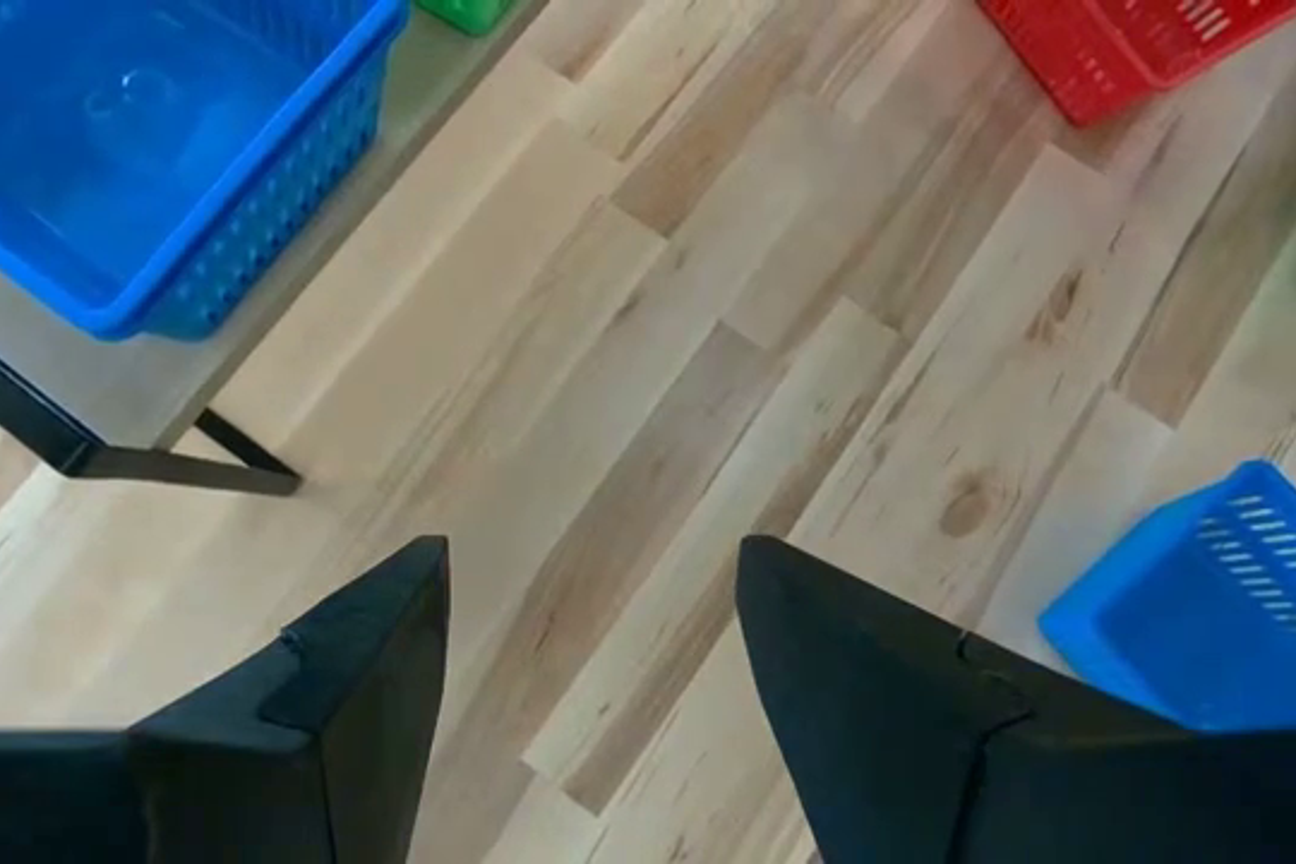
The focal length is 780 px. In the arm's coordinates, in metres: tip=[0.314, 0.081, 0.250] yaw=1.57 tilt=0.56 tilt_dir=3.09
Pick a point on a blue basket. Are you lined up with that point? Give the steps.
Blue basket: pixel (123, 135)
Spot straight below the gripper: (542, 597)
Offset right in the picture ≈ -0.133 m
Offset up in the picture ≈ 0.135 m
Picture right, in the arm's axes = (cos(yaw), sin(yaw)) = (cos(1.57), sin(1.57)) = (0.001, 1.000)
Picture up, in the arm's axes = (-sin(yaw), cos(yaw)) = (-1.000, 0.001)
Move = offset right × picture right + offset up × picture up = -0.133 × (0.001, 1.000) + 0.135 × (-1.000, 0.001) = (-0.135, -0.133) m
New position = tip + move = (0.314, 0.081) + (-0.135, -0.133) = (0.179, -0.052) m
Distance to move = √((-0.135)² + (-0.133)²) = 0.190 m
Lined up (within 0.02 m)? 0.190 ≥ 0.02, so no
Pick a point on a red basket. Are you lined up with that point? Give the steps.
Red basket: pixel (1110, 49)
Spot straight below the gripper: (542, 597)
Offset right in the picture ≈ 0.276 m
Offset up in the picture ≈ 0.261 m
Picture right, in the arm's axes = (cos(yaw), sin(yaw)) = (cos(1.57), sin(1.57)) = (0.001, 1.000)
Picture up, in the arm's axes = (-sin(yaw), cos(yaw)) = (-1.000, 0.001)
Move = offset right × picture right + offset up × picture up = 0.276 × (0.001, 1.000) + 0.261 × (-1.000, 0.001) = (-0.261, 0.276) m
New position = tip + move = (0.314, 0.081) + (-0.261, 0.276) = (0.053, 0.357) m
Distance to move = √((-0.261)² + 0.276²) = 0.380 m
Lined up (within 0.02 m)? 0.380 ≥ 0.02, so no
